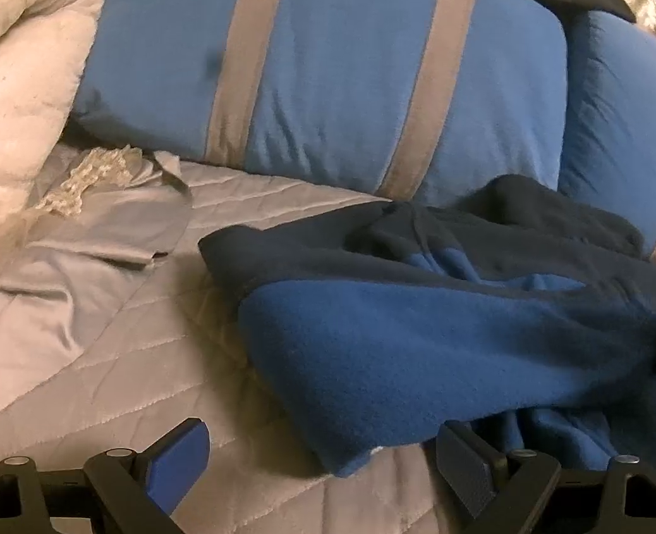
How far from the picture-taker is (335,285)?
0.251m

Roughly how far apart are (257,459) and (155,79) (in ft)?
1.336

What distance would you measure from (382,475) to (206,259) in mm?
183

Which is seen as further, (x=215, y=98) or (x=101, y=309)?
(x=215, y=98)

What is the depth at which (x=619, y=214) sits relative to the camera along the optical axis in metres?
0.541

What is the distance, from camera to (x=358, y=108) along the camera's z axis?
1.610ft

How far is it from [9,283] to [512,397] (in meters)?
0.328

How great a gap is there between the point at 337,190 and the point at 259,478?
388 mm

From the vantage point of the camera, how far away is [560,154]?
21.51 inches

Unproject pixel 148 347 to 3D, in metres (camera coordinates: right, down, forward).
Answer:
(-0.113, 0.049, 0.273)

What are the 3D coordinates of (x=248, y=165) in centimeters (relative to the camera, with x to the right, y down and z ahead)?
(-9.2, -11.9, 52.8)

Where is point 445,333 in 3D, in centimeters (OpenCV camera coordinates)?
(6.5, 3.6, 25.0)

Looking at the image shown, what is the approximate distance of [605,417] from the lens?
0.862ft

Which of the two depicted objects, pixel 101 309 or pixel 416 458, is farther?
pixel 101 309

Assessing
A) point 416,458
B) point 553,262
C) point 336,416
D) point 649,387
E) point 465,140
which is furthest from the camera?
point 465,140

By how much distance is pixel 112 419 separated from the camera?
21.7 cm

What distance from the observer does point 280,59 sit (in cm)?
46.5

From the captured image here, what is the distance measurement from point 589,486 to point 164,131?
0.508m

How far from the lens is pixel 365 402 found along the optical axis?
0.670 feet

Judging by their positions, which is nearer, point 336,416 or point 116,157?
point 336,416

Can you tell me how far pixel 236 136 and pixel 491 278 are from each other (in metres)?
0.308

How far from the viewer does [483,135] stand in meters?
0.507

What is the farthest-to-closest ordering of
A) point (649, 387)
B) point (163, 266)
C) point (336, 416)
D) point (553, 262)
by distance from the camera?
point (553, 262) → point (163, 266) → point (649, 387) → point (336, 416)
